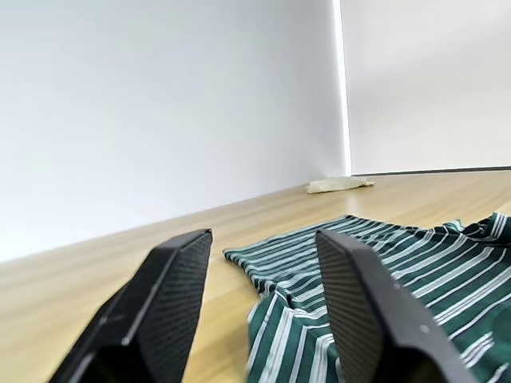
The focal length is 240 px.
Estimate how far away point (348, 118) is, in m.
1.02
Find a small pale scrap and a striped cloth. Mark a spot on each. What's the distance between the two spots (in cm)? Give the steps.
Small pale scrap: pixel (338, 184), depth ≈ 81.1 cm
Striped cloth: pixel (437, 278), depth ≈ 24.6 cm
Offset in the image plane ≈ 17.2 cm
Depth offset = 81.1 - 24.6 = 56.5 cm
Distance = sqrt(offset in the image plane^2 + depth offset^2) = sqrt(17.2^2 + 56.5^2) = 59.1 cm
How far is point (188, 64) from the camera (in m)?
0.65
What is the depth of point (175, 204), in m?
0.69
